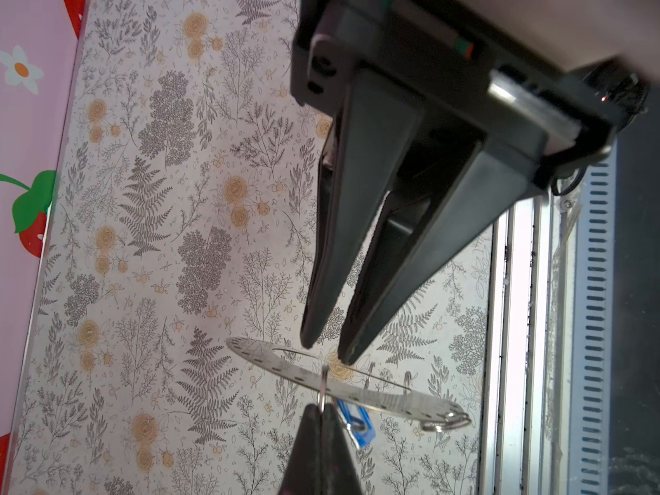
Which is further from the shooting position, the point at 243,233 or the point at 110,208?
the point at 110,208

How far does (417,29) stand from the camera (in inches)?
3.00

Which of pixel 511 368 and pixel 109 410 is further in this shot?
pixel 109 410

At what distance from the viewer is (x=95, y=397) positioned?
421mm

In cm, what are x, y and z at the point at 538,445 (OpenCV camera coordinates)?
(25.1, 22.3, 33.1)

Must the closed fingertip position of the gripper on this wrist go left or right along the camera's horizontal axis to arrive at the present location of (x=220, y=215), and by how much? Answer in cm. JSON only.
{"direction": "left", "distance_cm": 16.7}

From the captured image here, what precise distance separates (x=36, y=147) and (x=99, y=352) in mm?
357

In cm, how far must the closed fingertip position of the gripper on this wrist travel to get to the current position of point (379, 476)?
35.0

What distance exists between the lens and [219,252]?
1.380 ft

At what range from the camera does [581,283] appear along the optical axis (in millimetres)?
346

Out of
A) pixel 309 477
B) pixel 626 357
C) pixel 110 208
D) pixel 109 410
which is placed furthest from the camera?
pixel 110 208

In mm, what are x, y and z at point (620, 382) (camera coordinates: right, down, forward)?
(339, 148, 328)

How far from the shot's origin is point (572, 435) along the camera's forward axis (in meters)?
0.327

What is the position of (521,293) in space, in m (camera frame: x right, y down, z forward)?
(0.243, 0.055, 0.358)

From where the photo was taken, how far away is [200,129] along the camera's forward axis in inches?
17.76

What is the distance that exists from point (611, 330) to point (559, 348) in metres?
0.060

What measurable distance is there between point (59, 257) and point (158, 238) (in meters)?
0.193

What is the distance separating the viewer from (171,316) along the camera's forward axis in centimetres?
41.9

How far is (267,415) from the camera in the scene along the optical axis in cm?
38.0

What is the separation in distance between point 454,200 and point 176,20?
0.613 meters

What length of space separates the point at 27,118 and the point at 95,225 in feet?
0.685

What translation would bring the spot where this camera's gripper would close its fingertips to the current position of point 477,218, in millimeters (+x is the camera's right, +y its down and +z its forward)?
(48, -63, -7)

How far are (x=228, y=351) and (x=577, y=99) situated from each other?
0.427m

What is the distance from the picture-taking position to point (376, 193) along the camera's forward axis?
0.268 ft

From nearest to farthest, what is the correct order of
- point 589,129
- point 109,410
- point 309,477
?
point 309,477 < point 589,129 < point 109,410

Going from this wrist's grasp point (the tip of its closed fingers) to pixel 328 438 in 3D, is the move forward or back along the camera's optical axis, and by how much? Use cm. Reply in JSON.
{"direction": "back", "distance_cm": 1.8}

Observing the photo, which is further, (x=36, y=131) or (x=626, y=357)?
(x=36, y=131)
